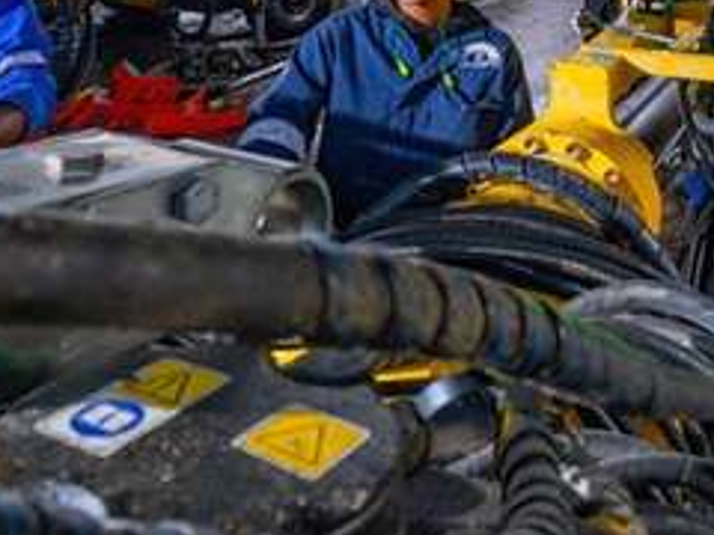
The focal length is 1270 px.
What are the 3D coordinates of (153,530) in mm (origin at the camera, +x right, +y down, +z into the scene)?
(-95, 122, 611)

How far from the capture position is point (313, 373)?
34.1 inches

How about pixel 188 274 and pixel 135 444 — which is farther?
pixel 135 444

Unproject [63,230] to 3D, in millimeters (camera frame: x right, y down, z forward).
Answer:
(-128, -17, 560)

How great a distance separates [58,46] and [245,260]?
24.2 feet

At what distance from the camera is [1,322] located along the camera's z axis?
0.55 metres

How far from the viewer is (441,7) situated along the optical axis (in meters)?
2.54

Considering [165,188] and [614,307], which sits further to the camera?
[614,307]

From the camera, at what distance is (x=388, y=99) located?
2487 millimetres

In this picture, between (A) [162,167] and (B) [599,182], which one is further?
(B) [599,182]

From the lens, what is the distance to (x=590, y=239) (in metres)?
1.42

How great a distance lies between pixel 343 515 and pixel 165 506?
0.10 meters

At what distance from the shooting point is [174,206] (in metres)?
0.99

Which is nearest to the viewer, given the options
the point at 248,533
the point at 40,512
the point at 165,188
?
the point at 40,512

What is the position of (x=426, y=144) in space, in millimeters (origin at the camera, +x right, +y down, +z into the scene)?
(137, -242, 2469)

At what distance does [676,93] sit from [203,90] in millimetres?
3922

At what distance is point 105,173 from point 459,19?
172 centimetres

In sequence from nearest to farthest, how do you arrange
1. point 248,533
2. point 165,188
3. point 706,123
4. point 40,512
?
1. point 40,512
2. point 248,533
3. point 165,188
4. point 706,123

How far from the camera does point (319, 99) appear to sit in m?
2.53

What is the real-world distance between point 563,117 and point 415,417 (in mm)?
1114

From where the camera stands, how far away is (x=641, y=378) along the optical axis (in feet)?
2.87

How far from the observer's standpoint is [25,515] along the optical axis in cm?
58

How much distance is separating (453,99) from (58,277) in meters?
1.99
